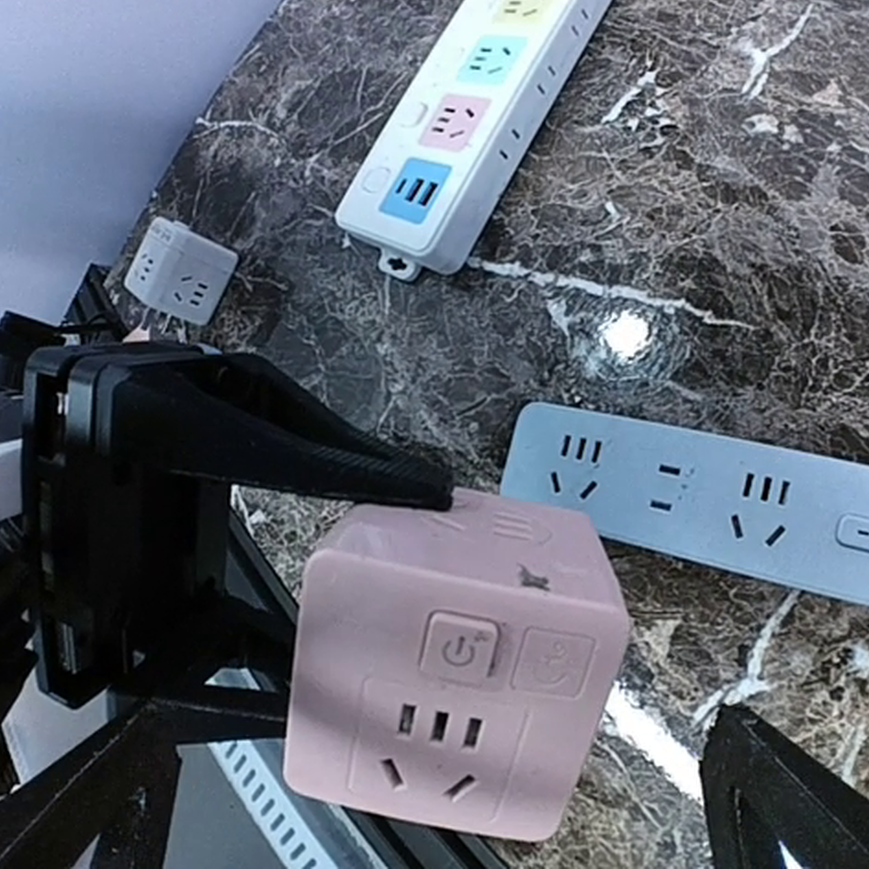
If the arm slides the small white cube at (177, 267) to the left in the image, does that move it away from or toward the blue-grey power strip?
away from
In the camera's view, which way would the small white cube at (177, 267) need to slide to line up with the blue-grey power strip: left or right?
right
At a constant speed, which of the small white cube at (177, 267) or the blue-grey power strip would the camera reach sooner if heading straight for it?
the blue-grey power strip
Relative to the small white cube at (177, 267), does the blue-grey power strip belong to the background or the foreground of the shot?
the foreground
